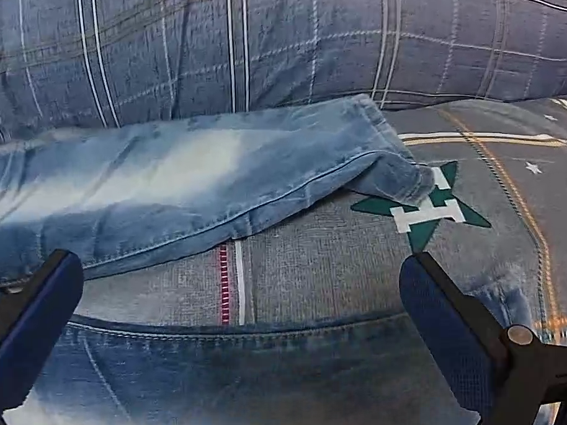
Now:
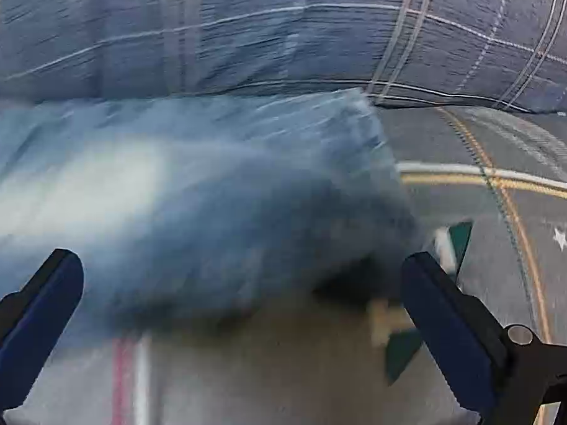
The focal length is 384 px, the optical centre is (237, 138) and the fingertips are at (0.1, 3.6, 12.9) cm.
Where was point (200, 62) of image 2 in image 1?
[252, 86]
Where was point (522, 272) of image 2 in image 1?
[503, 188]
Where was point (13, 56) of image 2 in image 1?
[113, 89]
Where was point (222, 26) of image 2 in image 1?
[266, 58]
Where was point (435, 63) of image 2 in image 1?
[415, 69]
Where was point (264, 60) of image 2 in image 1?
[296, 80]
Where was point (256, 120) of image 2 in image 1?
[297, 118]
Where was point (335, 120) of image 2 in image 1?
[350, 112]
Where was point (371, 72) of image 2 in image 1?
[372, 82]
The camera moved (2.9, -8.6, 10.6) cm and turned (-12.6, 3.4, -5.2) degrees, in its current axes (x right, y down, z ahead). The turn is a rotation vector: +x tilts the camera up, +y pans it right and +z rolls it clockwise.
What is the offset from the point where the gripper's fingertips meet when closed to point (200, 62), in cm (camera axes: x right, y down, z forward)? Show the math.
Match in image 1: (252, 86)
Lens distortion: small
With the camera's turn undone = (252, 86) rotated by (12.6, -3.4, 5.2) degrees = (238, -3)
Parallax in y = -3 − 62 = -65 px
Pixels from centre = -3 − 138 = -141 px
Depth = (focal length × move down − pixels from centre × move ahead) / parallax = (384 × (-8.6) − (-141) × 10.6) / (-65) = (-3302.4 − (-1494.6)) / (-65) = -1807.8 / (-65) = 27.8 cm
Right of the camera = (x − centre x) × depth / focal length = (200 − 237) × 27.8 / 384 = -2.7 cm
Down from the camera = (y − centre y) × depth / focal length = (62 − 138) × 27.8 / 384 = -5.5 cm
Offset = (right, down, depth) − fingertips = (-2.7, -5.5, 27.8) − (0.1, 3.6, 12.9) = (-2.8, -9.1, 14.9) cm
Is that point where the fingertips would close? no
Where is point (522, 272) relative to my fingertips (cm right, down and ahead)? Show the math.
Match in image 1: (503, 188)
Lens distortion: too large to triangulate
Estimated depth ≈ 18.9 cm
Right of the camera ≈ 18.7 cm
Down from the camera ≈ 8.8 cm
Offset = (right, down, depth) − fingertips = (18.7, 8.8, 18.9) − (0.1, 3.6, 12.9) = (18.6, 5.2, 6.0) cm
Is that point where the fingertips would close? no
